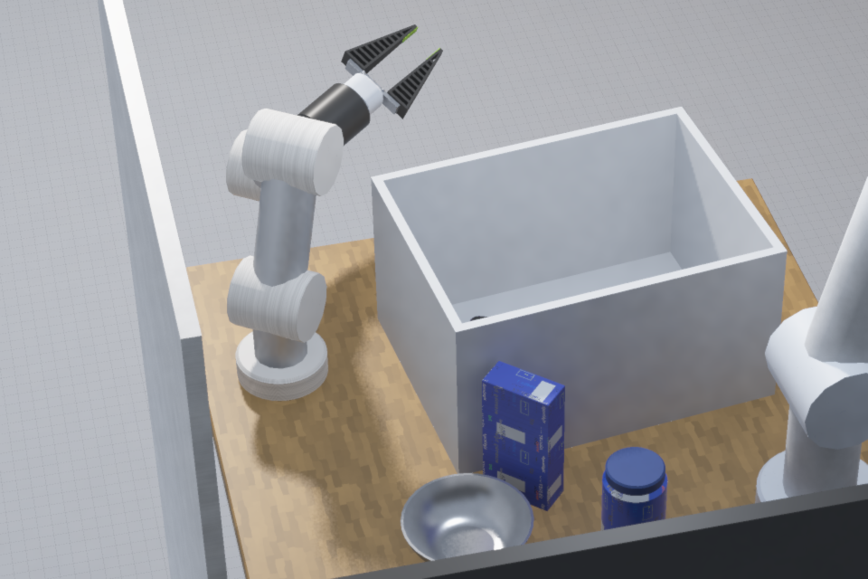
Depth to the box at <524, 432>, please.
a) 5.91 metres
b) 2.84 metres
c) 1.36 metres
b
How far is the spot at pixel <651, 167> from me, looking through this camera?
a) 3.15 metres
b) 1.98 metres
a
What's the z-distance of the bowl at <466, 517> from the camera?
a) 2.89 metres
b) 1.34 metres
a
